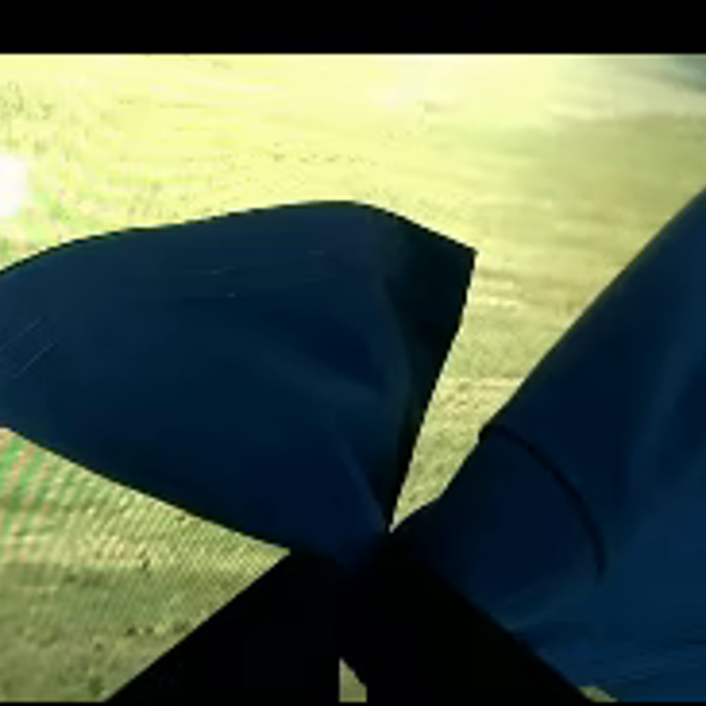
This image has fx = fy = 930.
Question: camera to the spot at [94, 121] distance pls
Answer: The depth is 20.8 cm.

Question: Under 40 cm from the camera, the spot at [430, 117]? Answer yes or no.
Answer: yes

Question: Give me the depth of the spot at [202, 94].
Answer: About 21.1 cm.

